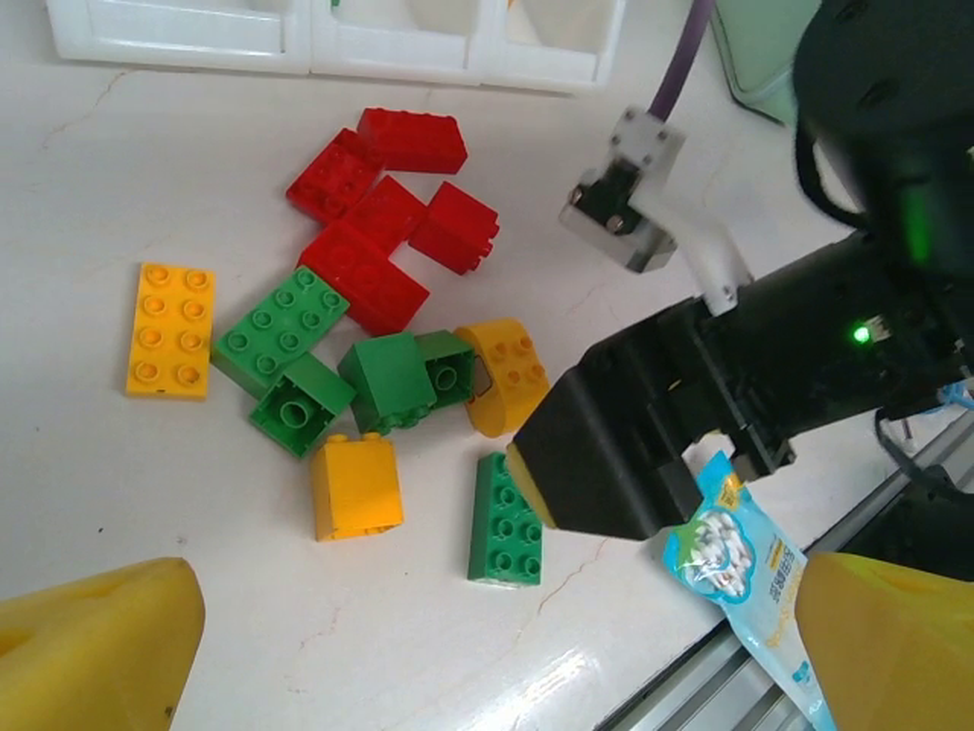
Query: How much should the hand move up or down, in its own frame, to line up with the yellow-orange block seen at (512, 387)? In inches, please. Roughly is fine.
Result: down 3 inches
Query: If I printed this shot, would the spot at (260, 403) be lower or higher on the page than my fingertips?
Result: higher
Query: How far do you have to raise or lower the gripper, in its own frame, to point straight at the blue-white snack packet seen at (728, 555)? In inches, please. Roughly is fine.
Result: down 8 inches
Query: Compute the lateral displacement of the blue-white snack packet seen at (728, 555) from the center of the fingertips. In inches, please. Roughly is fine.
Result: right 6 inches
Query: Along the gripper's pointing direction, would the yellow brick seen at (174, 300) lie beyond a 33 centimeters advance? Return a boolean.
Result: false
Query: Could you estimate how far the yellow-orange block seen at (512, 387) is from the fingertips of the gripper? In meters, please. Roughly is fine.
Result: 0.22 meters
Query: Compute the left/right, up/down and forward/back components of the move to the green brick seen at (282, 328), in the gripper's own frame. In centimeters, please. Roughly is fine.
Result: left 10 centimeters; down 4 centimeters; forward 19 centimeters
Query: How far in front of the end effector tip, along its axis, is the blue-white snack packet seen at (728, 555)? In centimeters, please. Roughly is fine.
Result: 21 centimeters
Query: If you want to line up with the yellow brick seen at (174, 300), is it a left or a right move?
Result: left
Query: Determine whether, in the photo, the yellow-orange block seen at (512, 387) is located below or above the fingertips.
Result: above
